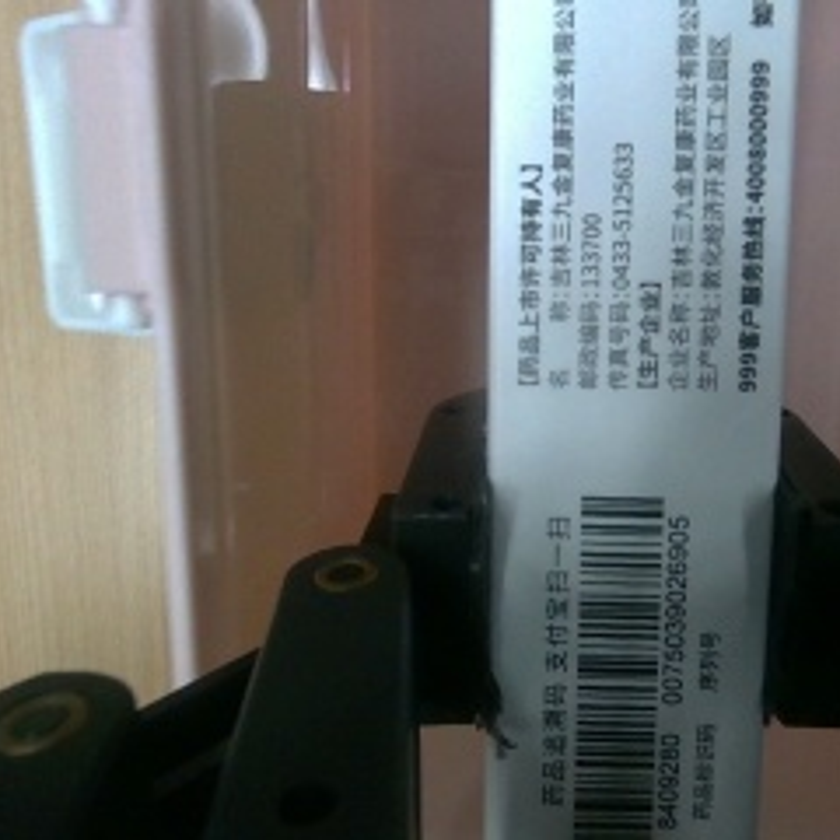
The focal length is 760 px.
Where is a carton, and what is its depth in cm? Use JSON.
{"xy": [638, 264], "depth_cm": 8.0}
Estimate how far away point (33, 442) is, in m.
0.225
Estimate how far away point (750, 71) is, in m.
0.077
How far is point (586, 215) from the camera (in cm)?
8.0
